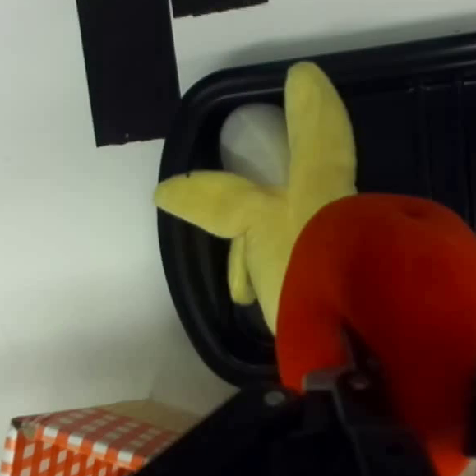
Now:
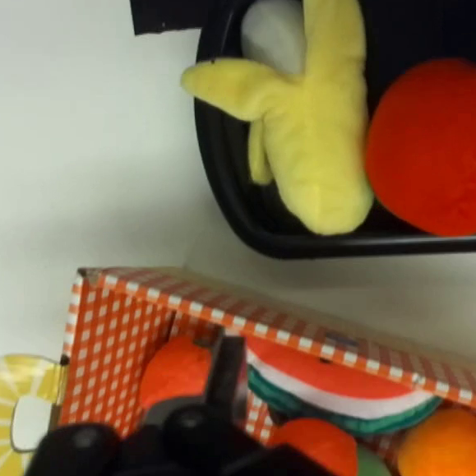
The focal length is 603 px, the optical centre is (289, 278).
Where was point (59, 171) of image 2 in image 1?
[12, 293]
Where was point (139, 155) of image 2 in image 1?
[100, 275]
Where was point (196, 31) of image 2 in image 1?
[160, 142]
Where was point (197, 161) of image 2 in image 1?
[161, 281]
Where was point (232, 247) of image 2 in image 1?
[203, 374]
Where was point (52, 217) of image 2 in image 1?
[2, 344]
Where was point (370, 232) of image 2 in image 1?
hidden
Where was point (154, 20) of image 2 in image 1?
[118, 133]
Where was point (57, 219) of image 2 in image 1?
[8, 346]
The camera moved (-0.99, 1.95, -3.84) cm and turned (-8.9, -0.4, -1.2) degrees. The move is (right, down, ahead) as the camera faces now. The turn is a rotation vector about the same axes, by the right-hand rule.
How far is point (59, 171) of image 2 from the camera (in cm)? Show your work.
In image 1: (12, 293)
Lens distortion: small
Corrected for the turn = (12, 293) rotated by (8.9, 0.4, 1.2) degrees = (15, 193)
Parallax in x = 15 − 59 = -44 px
Pixels from centre = 15 − 289 = -274 px
Depth = (focal length × move right − pixels from centre × move ahead) ÷ parallax = (603 × (-0.99) − (-274) × (-3.84)) ÷ (-44) = (-596.97 − 1052.16) ÷ (-44) = -1649.13 ÷ (-44) = 37.5 cm
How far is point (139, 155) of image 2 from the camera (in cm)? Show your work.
In image 1: (100, 275)
Lens distortion: small
Corrected for the turn = (100, 275) rotated by (8.9, 0.4, 1.2) degrees = (103, 177)
Parallax in x = 103 − 139 = -36 px
Pixels from centre = 103 − 289 = -186 px
Depth = (focal length × move right − pixels from centre × move ahead) ÷ parallax = (603 × (-0.99) − (-186) × (-3.84)) ÷ (-36) = (-596.97 − 714.24) ÷ (-36) = -1311.21 ÷ (-36) = 36.4 cm
